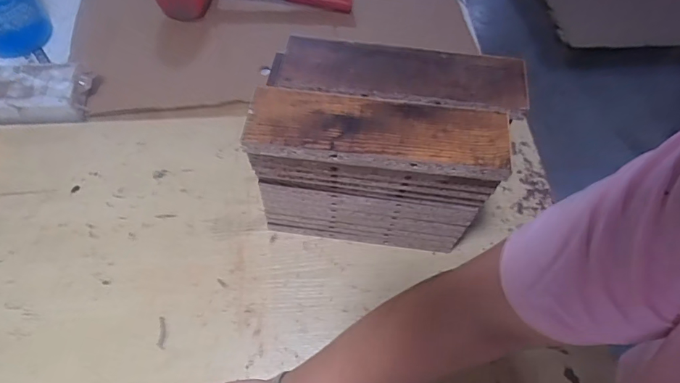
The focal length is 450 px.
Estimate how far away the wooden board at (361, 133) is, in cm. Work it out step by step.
Edge pixels: (246, 118), (509, 148)
Real size ≈ 21.9 cm
Size in pixels = √((509 − 246)² + (148 − 118)²) = 265 px
Depth = focal length × real size ÷ size in pixels = 450 × 21.9 ÷ 265 = 37.2 cm
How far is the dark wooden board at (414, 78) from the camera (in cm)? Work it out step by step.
Edge pixels: (281, 59), (528, 88)
Real size ≈ 21.9 cm
Size in pixels = √((528 − 281)² + (88 − 59)²) = 249 px
Depth = focal length × real size ÷ size in pixels = 450 × 21.9 ÷ 249 = 39.6 cm
